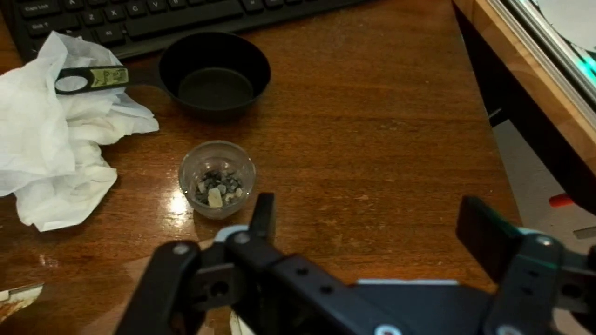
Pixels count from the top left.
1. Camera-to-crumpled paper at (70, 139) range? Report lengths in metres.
0.243
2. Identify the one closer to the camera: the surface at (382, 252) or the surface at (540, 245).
surface at (540, 245)
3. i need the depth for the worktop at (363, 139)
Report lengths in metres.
0.343
